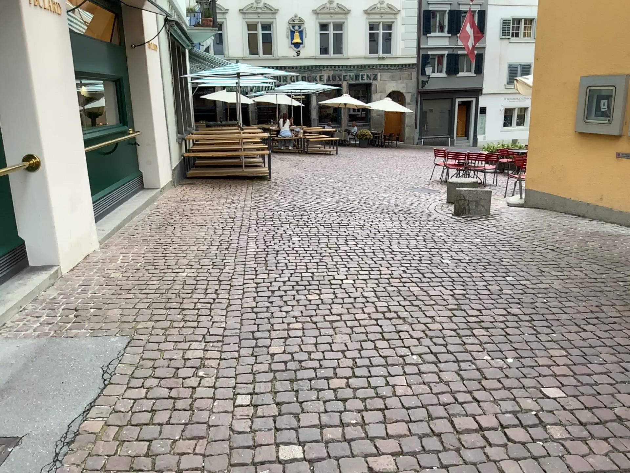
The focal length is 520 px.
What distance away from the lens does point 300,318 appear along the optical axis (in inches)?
145

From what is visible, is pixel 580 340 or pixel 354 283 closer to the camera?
pixel 580 340

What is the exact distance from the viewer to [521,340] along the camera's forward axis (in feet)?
10.8

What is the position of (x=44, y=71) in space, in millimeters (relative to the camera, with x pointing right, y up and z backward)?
(-2221, 1382, -4383)

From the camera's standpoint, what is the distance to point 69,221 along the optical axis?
4.63 meters

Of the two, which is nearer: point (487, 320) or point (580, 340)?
point (580, 340)

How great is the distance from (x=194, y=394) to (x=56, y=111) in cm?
309

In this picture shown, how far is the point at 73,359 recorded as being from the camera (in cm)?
305

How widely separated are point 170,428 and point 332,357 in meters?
1.06

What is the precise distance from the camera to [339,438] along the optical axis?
7.74ft

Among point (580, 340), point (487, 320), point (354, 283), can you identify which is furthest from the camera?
point (354, 283)

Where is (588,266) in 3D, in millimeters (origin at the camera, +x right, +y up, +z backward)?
(2591, -272, -4875)

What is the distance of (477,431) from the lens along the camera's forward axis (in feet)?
7.79

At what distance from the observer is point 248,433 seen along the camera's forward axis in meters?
2.40

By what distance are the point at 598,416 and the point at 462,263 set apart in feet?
8.24

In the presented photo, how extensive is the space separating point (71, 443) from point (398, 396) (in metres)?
1.55

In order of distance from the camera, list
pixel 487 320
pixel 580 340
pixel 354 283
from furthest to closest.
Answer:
1. pixel 354 283
2. pixel 487 320
3. pixel 580 340

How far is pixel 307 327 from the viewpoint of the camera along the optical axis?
353cm

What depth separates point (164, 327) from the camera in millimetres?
3502

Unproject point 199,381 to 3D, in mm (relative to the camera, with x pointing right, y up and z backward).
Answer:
(-598, -786, -2840)

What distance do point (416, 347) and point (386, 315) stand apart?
529 mm

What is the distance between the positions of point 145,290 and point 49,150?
58.0 inches
